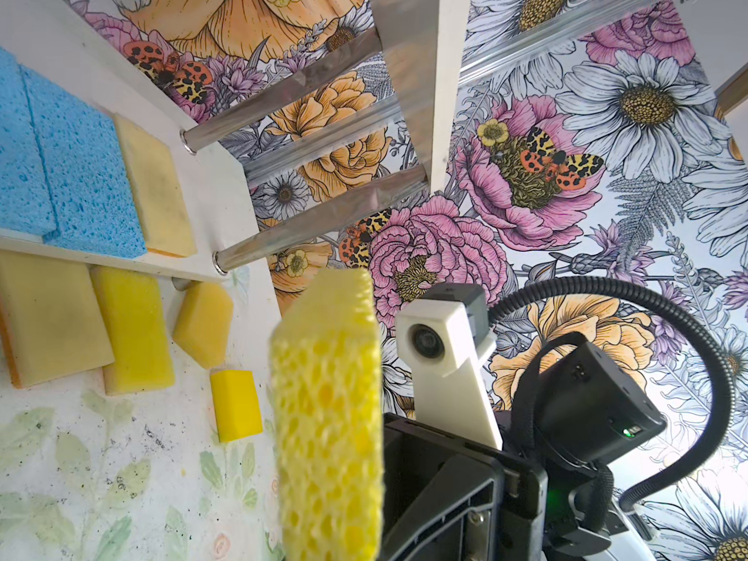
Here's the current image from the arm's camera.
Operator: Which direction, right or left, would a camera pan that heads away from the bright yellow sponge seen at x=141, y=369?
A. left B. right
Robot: B. right
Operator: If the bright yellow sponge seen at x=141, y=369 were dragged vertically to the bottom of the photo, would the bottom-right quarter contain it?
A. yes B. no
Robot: B. no
